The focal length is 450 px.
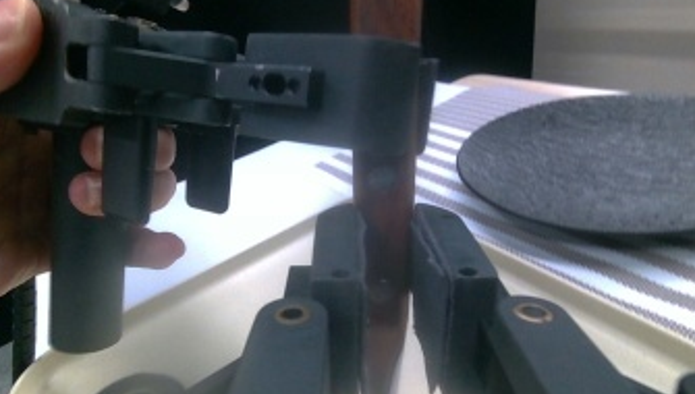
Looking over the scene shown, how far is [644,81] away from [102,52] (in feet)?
5.18

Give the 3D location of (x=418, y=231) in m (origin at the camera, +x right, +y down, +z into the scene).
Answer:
(0.014, 0.007, 0.092)

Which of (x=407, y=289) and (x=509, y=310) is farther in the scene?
(x=407, y=289)

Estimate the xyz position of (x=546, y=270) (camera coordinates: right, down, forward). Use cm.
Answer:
(10.6, 3.9, 23.8)

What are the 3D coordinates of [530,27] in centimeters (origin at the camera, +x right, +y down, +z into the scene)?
(51.9, -48.0, 130.1)

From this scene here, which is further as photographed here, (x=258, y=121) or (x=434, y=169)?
(x=434, y=169)

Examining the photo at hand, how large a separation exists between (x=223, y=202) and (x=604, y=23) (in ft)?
4.99

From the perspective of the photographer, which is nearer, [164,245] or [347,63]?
[347,63]

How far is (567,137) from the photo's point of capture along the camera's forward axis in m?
0.37

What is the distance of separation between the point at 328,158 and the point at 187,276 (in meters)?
0.20

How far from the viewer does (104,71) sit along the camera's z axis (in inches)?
4.22

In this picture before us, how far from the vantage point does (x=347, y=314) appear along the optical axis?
0.242ft

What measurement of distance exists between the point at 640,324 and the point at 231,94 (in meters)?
0.20

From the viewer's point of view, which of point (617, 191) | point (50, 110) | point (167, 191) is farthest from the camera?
point (617, 191)

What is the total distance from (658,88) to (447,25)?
2.355ft

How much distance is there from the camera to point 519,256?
0.27 m

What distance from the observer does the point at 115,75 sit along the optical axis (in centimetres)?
10.7

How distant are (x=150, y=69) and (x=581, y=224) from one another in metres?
0.24

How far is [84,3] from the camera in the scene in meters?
0.15

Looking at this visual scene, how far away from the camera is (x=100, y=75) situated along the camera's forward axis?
0.353 feet

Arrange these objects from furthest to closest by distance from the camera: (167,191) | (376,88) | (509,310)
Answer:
(167,191) > (376,88) > (509,310)

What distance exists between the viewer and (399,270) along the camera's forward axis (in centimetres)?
9.2

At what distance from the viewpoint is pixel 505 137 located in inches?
14.85
